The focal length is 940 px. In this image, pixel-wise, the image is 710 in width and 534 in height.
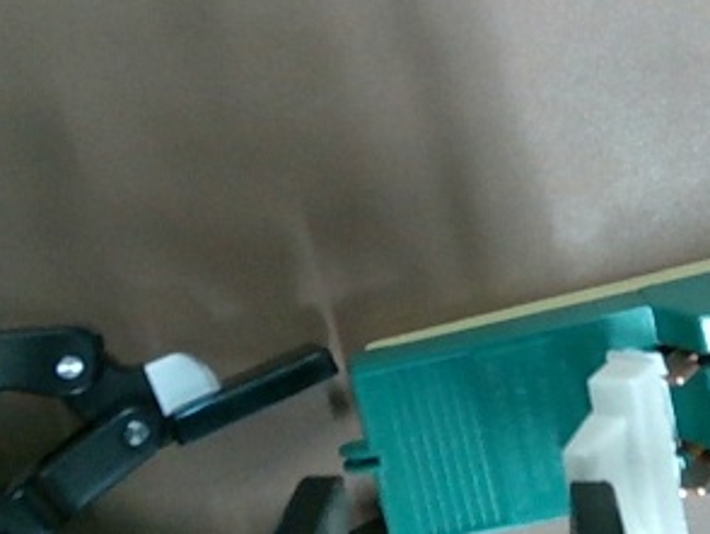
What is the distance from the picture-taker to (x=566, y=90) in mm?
219

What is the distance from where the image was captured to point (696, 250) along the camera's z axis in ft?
0.722

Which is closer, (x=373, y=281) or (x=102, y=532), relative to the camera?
(x=373, y=281)

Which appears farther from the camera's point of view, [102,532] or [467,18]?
[102,532]

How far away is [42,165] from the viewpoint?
0.788 ft

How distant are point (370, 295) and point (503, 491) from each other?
0.058m

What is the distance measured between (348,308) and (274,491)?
0.167 ft

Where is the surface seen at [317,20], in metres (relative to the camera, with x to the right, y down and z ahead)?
(-0.009, -0.059, 0.225)

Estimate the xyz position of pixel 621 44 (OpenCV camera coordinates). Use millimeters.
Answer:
(64, -53, 215)

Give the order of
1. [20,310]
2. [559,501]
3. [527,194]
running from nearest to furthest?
[559,501] → [527,194] → [20,310]

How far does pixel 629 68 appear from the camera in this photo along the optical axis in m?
0.215

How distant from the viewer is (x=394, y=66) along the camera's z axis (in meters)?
0.224

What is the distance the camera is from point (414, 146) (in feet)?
0.742

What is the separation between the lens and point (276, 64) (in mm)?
228

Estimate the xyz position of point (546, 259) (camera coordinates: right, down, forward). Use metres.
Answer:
(0.047, -0.002, 0.226)

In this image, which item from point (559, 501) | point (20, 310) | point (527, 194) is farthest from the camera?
point (20, 310)

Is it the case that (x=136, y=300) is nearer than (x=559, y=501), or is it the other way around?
(x=559, y=501)

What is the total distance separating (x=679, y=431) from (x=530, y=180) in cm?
6.9

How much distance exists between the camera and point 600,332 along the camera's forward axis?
19.6 centimetres

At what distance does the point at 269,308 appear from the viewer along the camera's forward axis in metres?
0.238

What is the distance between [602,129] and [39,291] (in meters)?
0.143

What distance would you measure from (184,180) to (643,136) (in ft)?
0.367

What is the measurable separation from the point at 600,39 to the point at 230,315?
0.113 meters
